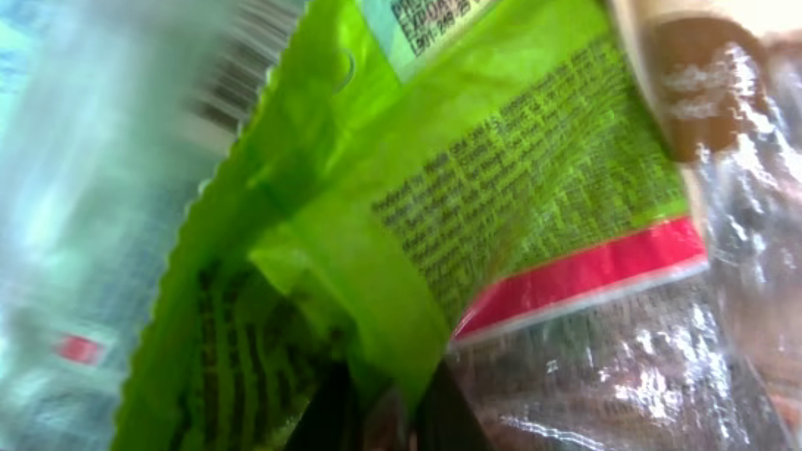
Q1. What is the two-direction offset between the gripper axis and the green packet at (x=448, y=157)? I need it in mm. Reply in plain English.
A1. In the gripper's frame, pointing the fingers straight at the green packet at (x=448, y=157) calls for a shift of 16mm to the right and 38mm up.

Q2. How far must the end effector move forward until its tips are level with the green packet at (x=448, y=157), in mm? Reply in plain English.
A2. The along-axis distance from the fingertips to the green packet at (x=448, y=157) works out to 31mm.

